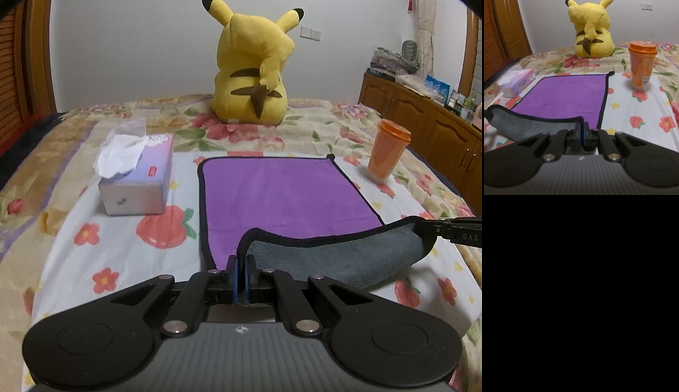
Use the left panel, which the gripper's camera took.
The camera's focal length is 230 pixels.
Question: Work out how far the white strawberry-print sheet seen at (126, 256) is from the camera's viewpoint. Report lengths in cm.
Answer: 23.2

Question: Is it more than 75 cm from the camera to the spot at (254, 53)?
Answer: No.

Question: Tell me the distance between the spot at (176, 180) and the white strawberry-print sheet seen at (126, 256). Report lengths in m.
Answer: 0.165

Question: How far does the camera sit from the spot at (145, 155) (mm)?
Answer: 295

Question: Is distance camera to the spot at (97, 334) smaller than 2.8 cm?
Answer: No.

